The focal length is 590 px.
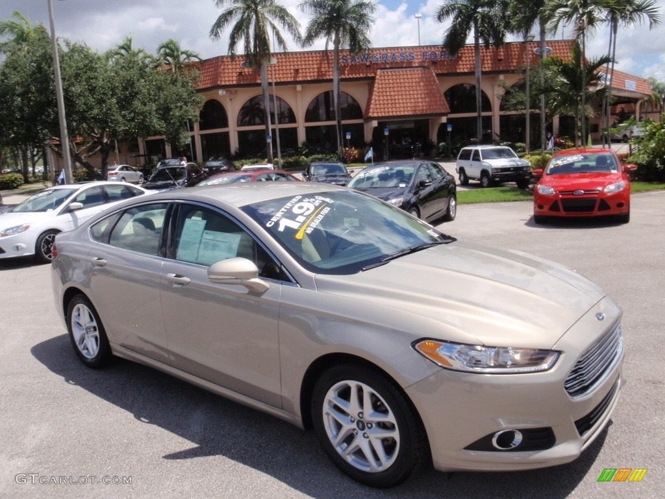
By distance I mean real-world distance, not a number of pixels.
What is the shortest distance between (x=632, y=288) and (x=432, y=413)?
519 cm

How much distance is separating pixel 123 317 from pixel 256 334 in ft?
5.31

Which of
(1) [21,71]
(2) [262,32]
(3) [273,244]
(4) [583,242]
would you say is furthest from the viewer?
(2) [262,32]

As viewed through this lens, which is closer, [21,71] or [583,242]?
[583,242]

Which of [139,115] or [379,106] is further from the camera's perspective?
[379,106]

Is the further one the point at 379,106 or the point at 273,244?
the point at 379,106

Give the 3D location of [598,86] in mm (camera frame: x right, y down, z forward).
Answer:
(12386, -7607, 27266)

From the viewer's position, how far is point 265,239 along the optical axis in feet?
12.3

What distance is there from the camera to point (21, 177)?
4378 centimetres

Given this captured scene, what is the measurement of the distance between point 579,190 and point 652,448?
9149mm

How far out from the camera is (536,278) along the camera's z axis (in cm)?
368

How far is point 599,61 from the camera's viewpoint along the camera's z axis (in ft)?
72.2

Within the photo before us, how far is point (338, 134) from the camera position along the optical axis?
1767 inches

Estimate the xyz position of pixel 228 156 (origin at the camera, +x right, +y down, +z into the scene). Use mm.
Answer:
(-8335, -7400, 46812)

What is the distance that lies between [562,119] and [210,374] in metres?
50.7

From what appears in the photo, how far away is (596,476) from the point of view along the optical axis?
10.6 feet

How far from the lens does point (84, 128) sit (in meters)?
24.3

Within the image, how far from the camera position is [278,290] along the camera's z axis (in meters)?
3.52

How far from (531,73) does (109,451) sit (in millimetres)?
42850

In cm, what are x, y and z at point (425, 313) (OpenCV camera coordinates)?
(48, 33, 304)

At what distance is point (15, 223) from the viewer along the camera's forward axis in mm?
11352

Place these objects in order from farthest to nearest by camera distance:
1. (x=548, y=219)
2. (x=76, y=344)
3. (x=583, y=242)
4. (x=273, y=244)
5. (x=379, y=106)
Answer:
(x=379, y=106) > (x=548, y=219) > (x=583, y=242) > (x=76, y=344) > (x=273, y=244)

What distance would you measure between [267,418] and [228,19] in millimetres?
36752
